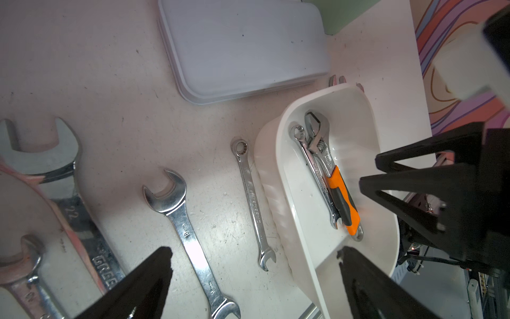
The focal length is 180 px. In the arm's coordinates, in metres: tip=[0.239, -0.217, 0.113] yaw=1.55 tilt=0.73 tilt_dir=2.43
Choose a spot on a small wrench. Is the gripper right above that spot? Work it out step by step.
Small wrench: pixel (266, 251)
Spot straight below the gripper: (206, 216)
Gap right in the picture ≈ 0.073 m
Gap up in the picture ≈ -0.047 m
Picture right, in the arm's axes = (cos(yaw), sin(yaw)) = (cos(1.55), sin(1.55)) = (0.021, 1.000)
Picture up, in the arm's axes = (-sin(yaw), cos(yaw)) = (-1.000, 0.021)
Move = gap right · picture right + gap up · picture up = 0.073 · (0.021, 1.000) + (-0.047) · (-1.000, 0.021) = (0.049, 0.072) m
Target = tip + move = (0.239, -0.217) + (0.049, 0.072) = (0.288, -0.145) m
Distance to move = √(0.049² + 0.072²) = 0.087 m
Lined up (within 0.02 m)? 0.087 ≥ 0.02, so no
